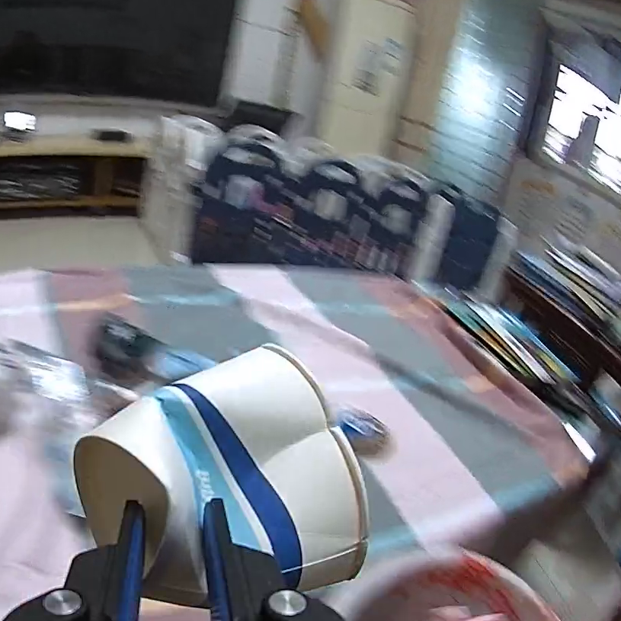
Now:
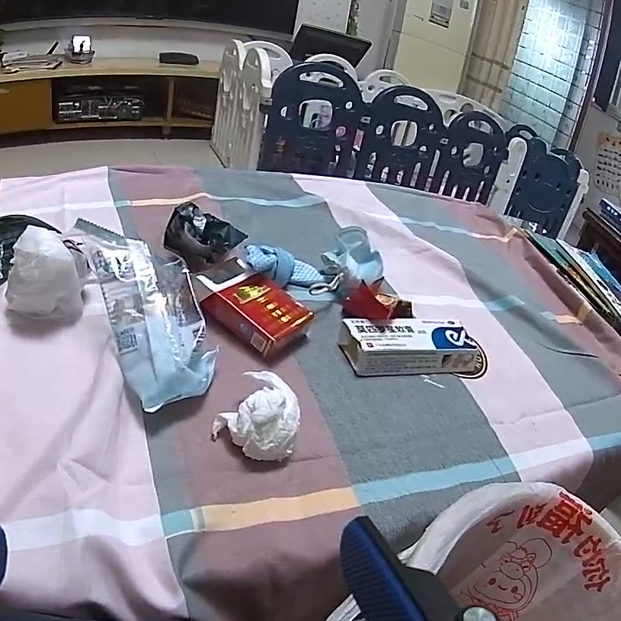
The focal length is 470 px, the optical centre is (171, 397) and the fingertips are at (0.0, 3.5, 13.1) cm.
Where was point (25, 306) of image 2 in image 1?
out of view
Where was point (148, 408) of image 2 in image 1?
[77, 512]
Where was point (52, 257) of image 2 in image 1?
out of view
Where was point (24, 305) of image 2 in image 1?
out of view
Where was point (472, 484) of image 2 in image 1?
[377, 559]
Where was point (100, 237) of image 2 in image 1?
[33, 356]
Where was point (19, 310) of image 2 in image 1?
out of view
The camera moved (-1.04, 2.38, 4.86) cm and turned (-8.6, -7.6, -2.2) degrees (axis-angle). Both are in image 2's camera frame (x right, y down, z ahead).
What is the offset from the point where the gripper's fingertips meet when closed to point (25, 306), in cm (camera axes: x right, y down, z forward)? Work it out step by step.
Match in image 1: out of view, so can't triangulate
Estimated depth ≈ 33.8 cm
Right of the camera ≈ -11.0 cm
Down from the camera ≈ -6.9 cm
From the fingertips = (right, down, depth) - fingertips = (-11.0, -6.9, 33.8) - (0.0, 3.5, 13.1) = (-11.0, -10.4, 20.7) cm
Between the fingers? no
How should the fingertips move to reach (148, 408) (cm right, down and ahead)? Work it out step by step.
Match in image 1: (77, 512)
Lens distortion: too large to triangulate
Estimated depth ≈ 28.9 cm
Right of the camera = (x - centre x) · depth / focal length = (148 - 171) · 28.9 / 470 = -1.4 cm
Down from the camera = (y - centre y) · depth / focal length = (408 - 397) · 28.9 / 470 = 0.7 cm
From the fingertips = (right, down, depth) - fingertips = (-1.4, 0.7, 28.9) - (0.0, 3.5, 13.1) = (-1.4, -2.8, 15.8) cm
Between the fingers? no
